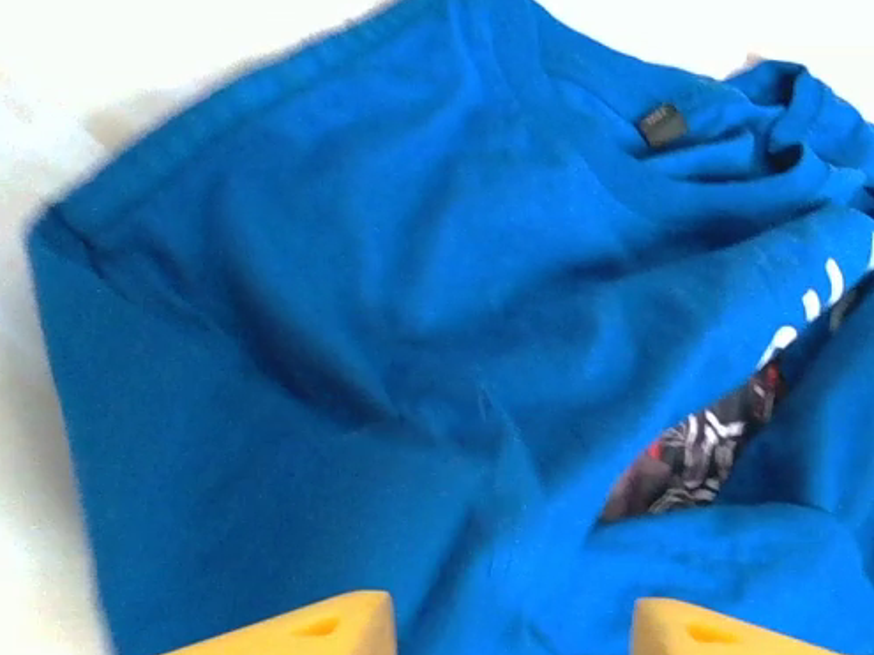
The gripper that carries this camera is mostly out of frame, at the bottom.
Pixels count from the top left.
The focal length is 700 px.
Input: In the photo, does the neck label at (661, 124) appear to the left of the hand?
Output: no
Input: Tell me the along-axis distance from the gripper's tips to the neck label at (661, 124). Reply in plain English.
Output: Measured along the approach axis, the fingertips are short of the neck label at (661, 124) by 0.211 metres.
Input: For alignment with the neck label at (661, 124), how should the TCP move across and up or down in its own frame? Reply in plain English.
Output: The in-plane displacement from the gripper axis to the neck label at (661, 124) amounts to 0.055 metres right and 0.042 metres up.
